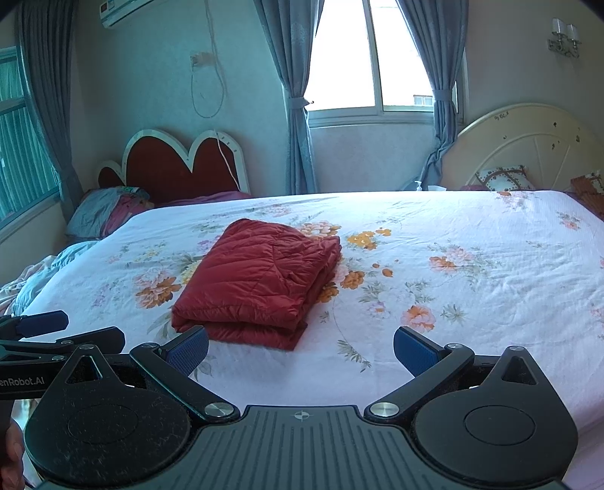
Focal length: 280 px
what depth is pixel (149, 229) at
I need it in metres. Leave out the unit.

0.825

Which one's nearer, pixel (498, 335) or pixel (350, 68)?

pixel (498, 335)

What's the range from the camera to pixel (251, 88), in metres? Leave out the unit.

1.546

